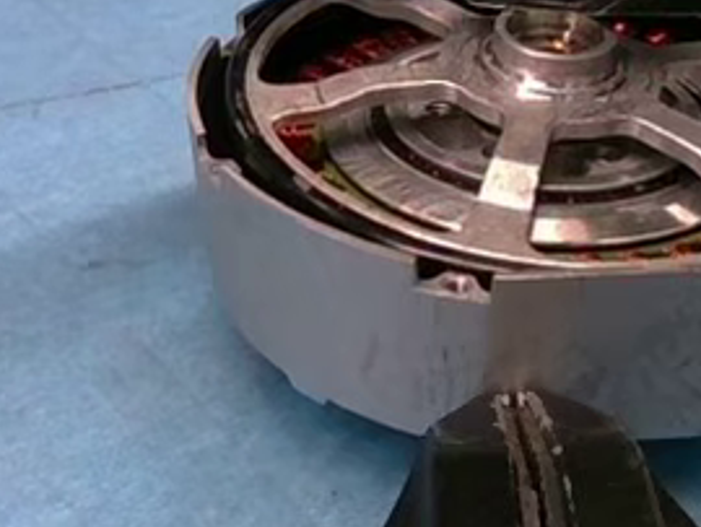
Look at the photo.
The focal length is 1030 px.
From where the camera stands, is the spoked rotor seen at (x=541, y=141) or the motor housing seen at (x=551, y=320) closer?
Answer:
The motor housing.
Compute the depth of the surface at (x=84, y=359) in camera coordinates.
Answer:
14.2 centimetres.
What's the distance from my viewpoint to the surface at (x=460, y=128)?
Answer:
12.7 centimetres.
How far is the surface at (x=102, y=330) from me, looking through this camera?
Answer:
14.7 centimetres.
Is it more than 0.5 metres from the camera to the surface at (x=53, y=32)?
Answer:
No.
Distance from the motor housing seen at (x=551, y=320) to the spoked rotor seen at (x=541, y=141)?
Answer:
3.0 centimetres.
